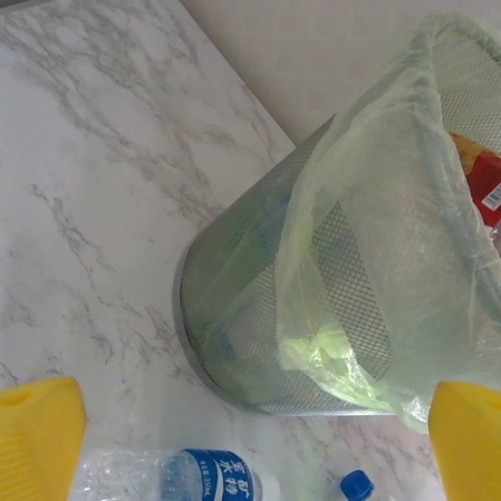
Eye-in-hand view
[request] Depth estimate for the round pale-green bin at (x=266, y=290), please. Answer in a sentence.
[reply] The camera is 317 millimetres from the round pale-green bin at (x=266, y=290).
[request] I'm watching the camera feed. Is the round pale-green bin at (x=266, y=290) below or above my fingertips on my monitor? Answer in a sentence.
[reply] The round pale-green bin at (x=266, y=290) appears above the fingertips in the 2D image.
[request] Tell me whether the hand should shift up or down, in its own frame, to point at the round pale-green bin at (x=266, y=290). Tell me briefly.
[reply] It's down in the gripper's frame.
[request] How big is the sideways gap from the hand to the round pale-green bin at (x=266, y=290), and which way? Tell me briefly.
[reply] 5 millimetres to the right.
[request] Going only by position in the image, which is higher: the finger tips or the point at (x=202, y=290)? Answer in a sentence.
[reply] The point at (x=202, y=290) is higher in the image.
